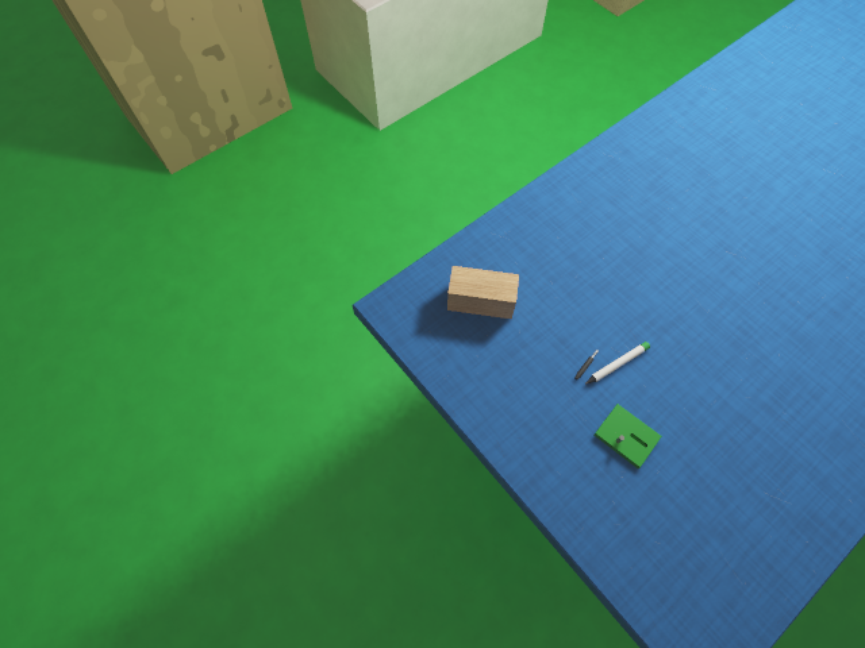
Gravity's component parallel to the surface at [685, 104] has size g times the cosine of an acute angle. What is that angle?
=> roughly 90°
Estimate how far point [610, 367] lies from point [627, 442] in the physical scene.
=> roughly 9.4 centimetres
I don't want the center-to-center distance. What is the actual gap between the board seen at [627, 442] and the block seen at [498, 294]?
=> roughly 16.9 centimetres
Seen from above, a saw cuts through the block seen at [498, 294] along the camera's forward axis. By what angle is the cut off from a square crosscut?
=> roughly 9°
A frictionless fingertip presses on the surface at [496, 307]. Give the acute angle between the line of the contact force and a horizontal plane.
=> roughly 1°
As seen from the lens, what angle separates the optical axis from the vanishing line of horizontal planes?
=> roughly 64°
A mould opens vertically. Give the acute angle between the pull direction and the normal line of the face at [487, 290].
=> roughly 2°
